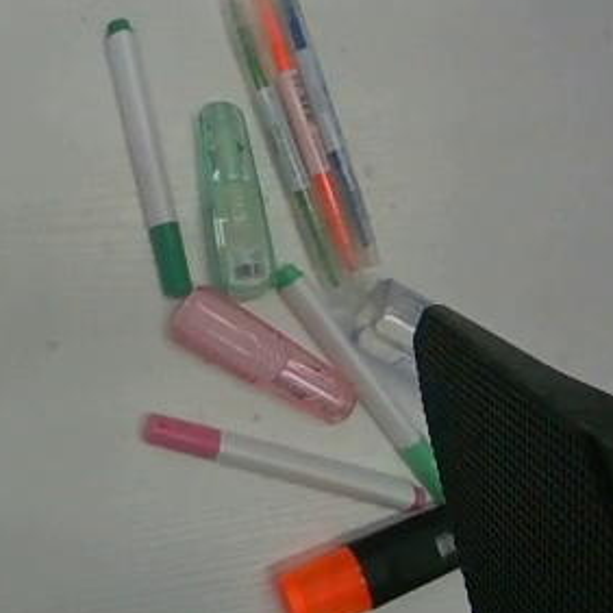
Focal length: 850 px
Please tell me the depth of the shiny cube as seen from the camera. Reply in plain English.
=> It's 35.1 cm away.
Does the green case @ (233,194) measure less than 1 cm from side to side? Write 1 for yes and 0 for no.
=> 0
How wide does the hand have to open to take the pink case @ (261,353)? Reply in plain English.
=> About 2.5 cm.
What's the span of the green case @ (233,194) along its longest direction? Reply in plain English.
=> About 8.7 cm.
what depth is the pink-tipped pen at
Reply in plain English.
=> It's roughly 35.1 cm from the lens.
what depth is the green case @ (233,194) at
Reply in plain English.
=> Approximately 36.1 cm.
